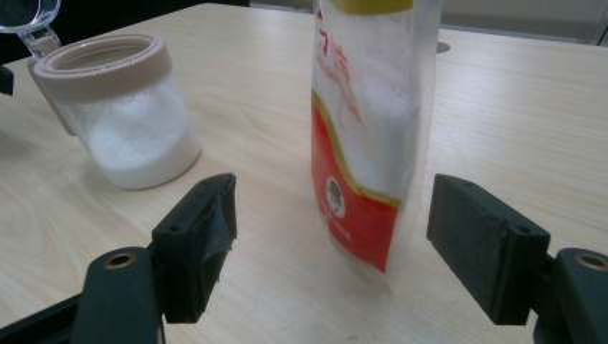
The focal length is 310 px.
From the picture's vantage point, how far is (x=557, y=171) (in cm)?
21.8

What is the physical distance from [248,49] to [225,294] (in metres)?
0.387

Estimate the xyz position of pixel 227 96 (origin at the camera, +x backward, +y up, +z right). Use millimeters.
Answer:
(-350, 84, -85)

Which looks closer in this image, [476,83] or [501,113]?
[501,113]

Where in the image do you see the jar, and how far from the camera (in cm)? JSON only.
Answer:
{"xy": [122, 113], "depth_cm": 19.7}

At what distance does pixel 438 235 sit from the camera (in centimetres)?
9.6

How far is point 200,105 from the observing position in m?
0.339

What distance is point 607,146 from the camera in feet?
0.774

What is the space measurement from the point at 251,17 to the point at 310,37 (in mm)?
175

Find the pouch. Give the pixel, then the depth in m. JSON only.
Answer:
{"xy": [369, 135], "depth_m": 0.117}

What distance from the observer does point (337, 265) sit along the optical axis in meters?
0.172

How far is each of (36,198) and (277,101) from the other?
0.732 feet

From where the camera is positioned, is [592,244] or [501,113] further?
[501,113]

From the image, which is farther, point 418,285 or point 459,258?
point 418,285

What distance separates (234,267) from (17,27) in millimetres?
216

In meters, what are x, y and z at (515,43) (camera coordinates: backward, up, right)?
(-0.407, 0.169, 0.279)

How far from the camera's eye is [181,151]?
23.4 cm

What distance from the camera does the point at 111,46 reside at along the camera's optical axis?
0.749 ft

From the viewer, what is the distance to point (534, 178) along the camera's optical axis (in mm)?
214
